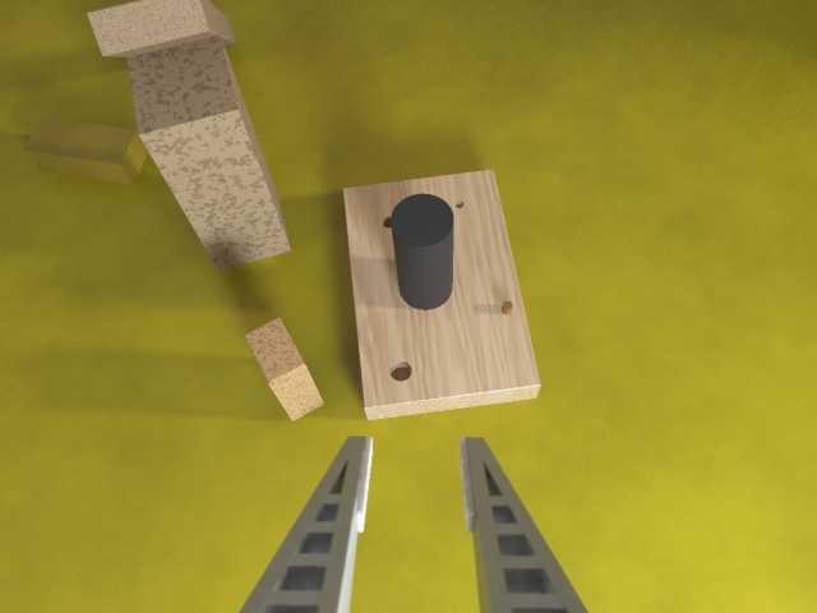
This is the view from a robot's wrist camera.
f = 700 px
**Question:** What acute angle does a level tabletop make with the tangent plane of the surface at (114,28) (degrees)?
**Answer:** 47°

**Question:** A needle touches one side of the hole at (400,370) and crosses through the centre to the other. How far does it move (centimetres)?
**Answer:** 1.2 centimetres

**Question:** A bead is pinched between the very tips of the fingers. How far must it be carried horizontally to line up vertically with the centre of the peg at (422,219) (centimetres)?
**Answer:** 14.9 centimetres

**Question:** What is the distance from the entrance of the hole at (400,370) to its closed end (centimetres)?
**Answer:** 0.9 centimetres

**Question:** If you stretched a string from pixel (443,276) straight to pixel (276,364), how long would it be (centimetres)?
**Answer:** 9.6 centimetres

